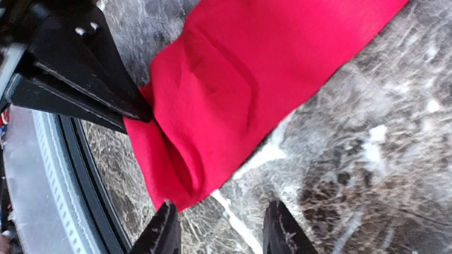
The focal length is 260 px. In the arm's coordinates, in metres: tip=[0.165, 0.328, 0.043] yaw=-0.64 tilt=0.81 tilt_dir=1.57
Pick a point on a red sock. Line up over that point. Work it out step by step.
Red sock: at (292, 11)
Where the gripper would land: (267, 192)
Offset right in the image ≈ 0.015 m
Offset up in the image ≈ 0.080 m
Image right, in the arm's axes = (cos(yaw), sin(yaw)) = (cos(-0.64), sin(-0.64)) = (0.802, -0.597)
Image up, in the arm's axes = (-sin(yaw), cos(yaw)) = (0.597, 0.802)
Move = offset right × image right + offset up × image up = 0.015 × (0.802, -0.597) + 0.080 × (0.597, 0.802) = (0.060, 0.055) m
New position = tip + move = (0.165, 0.328) + (0.060, 0.055) = (0.225, 0.383) m
Distance to move = √(0.060² + 0.055²) = 0.081 m
Lined up before moving (within 0.02 m)? 0.081 ≥ 0.02, so no
